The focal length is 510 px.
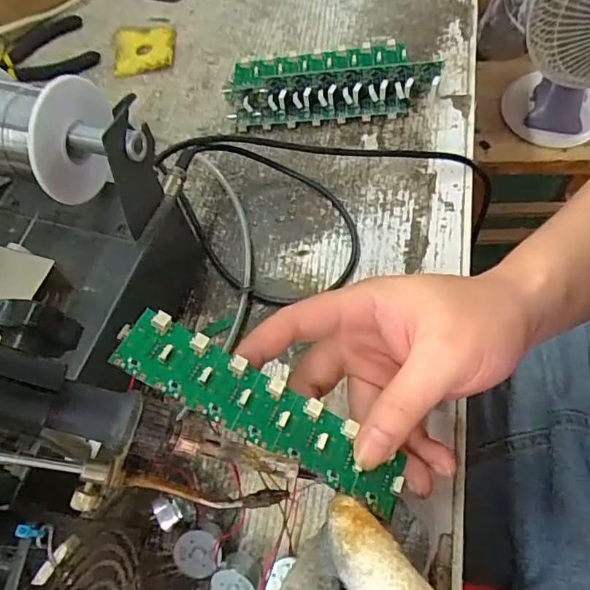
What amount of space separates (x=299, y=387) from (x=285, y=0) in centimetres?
39.4

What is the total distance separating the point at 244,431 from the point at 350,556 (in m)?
0.065

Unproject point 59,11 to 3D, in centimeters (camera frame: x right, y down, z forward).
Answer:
(-22.9, -27.6, 49.6)

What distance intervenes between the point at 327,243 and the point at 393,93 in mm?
141

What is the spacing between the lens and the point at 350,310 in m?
0.245

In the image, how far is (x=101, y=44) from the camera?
48.3cm

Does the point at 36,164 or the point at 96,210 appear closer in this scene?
the point at 36,164

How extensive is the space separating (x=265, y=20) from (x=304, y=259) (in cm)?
26.1

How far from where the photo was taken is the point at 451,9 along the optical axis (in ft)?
1.466

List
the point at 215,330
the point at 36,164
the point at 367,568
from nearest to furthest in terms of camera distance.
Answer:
the point at 367,568, the point at 36,164, the point at 215,330

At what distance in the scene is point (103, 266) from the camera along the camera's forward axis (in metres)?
0.283

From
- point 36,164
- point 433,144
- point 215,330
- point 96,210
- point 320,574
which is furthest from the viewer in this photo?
point 433,144

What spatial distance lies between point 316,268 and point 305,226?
0.115ft

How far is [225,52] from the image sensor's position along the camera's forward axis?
1.509ft

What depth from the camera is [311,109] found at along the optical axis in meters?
0.405

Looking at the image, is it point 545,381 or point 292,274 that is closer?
point 292,274

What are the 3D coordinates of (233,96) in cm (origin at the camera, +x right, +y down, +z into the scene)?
(-5.0, -16.2, 41.6)

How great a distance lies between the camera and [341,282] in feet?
1.105

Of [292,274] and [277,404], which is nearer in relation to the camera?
[277,404]

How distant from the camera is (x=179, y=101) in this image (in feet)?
1.429

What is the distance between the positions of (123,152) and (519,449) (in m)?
0.345

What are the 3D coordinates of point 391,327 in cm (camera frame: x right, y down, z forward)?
(4.6, 1.5, 24.2)

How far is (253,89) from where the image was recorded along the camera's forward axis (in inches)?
16.02
